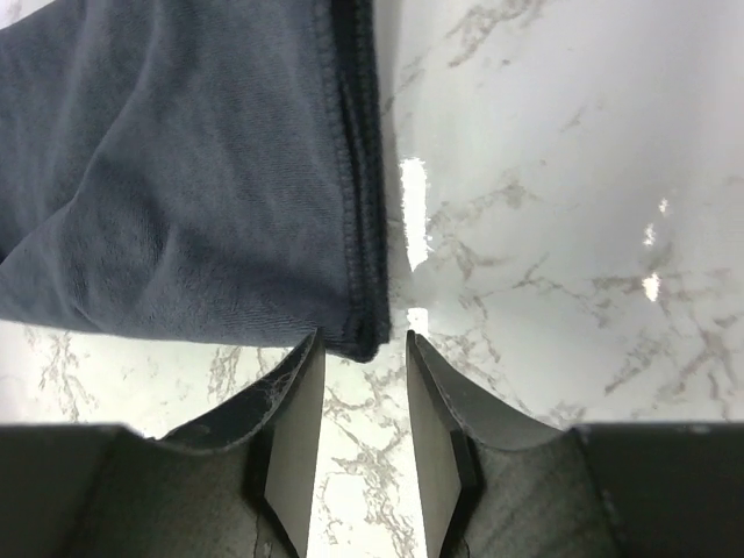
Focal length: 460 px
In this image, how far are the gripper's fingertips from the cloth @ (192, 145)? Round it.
about 12 cm
